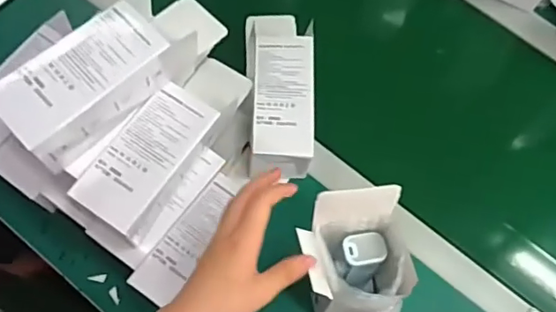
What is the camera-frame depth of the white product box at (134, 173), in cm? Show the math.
Edges: (192, 95), (101, 220)
Real span across the view: about 16.9 cm
Span in the image = sqrt((192 - 101)^2 + (220 - 95)^2) = 155 px
Focal length: about 540 px
Depth = focal length * real span / span in the image = 540 * 16.9 / 155 = 58.9 cm
